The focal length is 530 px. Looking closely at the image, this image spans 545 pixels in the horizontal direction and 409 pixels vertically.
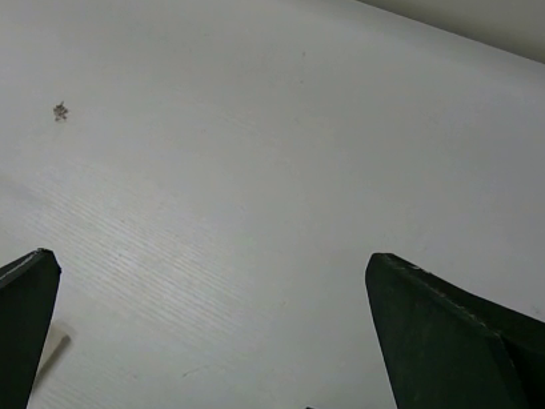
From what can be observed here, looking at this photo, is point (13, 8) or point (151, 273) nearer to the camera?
point (151, 273)

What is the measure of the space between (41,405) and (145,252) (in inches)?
5.36

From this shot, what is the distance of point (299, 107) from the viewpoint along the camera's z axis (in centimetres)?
49.1

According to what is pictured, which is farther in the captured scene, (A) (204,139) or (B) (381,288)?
(A) (204,139)

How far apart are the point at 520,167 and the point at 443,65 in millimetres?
120

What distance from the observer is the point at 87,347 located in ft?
1.261

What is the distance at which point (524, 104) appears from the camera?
0.502 meters

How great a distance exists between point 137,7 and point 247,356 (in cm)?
37.6

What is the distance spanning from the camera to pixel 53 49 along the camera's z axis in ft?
1.675

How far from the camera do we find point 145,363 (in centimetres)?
38.3

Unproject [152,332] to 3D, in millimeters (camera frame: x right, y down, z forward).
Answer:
(-91, 97, 393)

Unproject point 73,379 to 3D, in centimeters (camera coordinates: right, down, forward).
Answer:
(-14.6, 12.9, 37.4)

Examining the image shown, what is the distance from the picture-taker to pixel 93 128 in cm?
47.1

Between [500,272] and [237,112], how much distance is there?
0.255 m

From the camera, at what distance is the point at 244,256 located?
42.4cm

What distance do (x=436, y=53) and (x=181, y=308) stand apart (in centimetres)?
34.3

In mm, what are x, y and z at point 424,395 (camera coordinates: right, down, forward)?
(31, 39, 114)

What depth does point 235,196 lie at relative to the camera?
0.447 m

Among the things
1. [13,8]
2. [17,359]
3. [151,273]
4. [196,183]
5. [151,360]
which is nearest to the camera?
[17,359]

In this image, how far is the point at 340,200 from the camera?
1.480 ft

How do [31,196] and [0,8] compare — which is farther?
[0,8]

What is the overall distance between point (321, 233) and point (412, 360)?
0.317 metres

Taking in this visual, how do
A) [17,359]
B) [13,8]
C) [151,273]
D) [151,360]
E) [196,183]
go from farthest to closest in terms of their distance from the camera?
[13,8] > [196,183] > [151,273] > [151,360] > [17,359]
